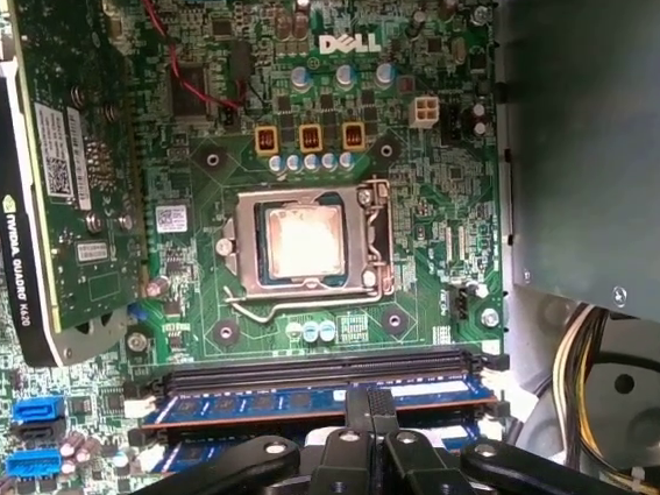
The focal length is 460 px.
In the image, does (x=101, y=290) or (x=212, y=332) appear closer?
(x=101, y=290)

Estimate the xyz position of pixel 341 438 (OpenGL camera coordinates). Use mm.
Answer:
(3, -50, -117)

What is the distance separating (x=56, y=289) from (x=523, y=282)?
7.18 inches

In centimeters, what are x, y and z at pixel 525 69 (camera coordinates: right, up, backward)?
(8.3, 7.5, -19.6)

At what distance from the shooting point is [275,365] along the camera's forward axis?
19.8 centimetres

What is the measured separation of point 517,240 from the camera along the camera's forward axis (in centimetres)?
21.1

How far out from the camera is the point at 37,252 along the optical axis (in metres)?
0.128

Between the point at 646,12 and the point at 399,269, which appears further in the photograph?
the point at 399,269

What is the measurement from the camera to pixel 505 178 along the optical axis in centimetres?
21.1

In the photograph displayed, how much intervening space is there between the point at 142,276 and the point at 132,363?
43 mm

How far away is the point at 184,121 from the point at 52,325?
103 mm

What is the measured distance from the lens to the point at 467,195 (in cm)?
20.5

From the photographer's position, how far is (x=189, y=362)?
0.662 feet

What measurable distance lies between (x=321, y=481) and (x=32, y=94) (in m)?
0.125

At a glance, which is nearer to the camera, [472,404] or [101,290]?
[101,290]

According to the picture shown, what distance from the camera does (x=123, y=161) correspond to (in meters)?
0.180

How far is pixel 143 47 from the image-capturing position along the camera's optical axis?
196mm

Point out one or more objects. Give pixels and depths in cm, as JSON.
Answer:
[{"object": "graphics card", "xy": [63, 155], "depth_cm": 13.8}, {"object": "processor socket", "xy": [299, 242], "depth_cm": 19.7}]
